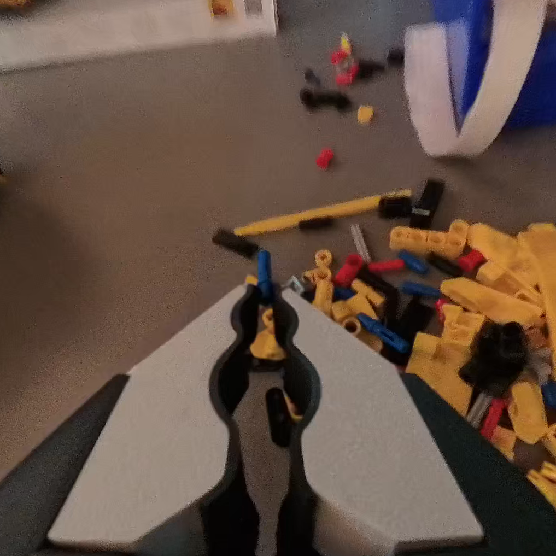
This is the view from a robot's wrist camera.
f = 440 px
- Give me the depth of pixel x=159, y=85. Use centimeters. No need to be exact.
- 32 centimeters
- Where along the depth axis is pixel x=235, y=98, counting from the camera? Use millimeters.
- 296 millimeters
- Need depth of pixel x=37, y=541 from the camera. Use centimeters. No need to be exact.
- 6 centimeters
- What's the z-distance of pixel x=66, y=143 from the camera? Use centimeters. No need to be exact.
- 30 centimeters
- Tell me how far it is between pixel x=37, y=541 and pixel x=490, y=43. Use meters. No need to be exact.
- 0.22 meters
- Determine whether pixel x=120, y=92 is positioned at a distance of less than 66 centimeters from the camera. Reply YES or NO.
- YES
